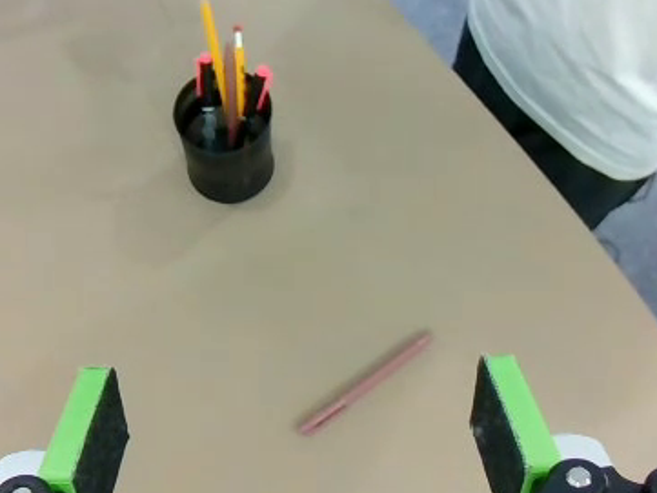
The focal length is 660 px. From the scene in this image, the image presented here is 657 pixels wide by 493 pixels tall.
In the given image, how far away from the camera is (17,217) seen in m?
0.585

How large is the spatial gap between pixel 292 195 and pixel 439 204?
13.8 cm

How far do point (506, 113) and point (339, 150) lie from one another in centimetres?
33.1

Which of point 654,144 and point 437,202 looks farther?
point 654,144

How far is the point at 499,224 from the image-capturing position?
24.04 inches

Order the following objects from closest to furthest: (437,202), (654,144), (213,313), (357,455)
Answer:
(357,455) < (213,313) < (437,202) < (654,144)

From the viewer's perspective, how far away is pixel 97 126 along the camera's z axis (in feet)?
2.046

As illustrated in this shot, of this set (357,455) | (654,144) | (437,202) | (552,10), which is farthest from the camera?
(654,144)

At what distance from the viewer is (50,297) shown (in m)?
0.561

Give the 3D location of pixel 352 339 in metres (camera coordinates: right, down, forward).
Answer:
(0.021, 0.080, 0.566)

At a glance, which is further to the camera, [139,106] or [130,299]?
[139,106]

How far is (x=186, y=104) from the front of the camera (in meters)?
0.536

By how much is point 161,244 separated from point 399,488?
298 mm

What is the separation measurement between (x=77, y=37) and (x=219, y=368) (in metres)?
0.392

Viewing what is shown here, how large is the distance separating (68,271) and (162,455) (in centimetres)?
18.7

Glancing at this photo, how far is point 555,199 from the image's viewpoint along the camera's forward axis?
622 millimetres

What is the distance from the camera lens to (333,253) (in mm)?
593

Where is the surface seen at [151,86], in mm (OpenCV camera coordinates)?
(-179, -162, 643)

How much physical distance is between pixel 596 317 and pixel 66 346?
1.573 ft

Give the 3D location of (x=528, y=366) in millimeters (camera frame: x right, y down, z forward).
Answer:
(178, 108, 565)

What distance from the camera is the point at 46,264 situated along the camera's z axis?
571mm

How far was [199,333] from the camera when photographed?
1.836 feet
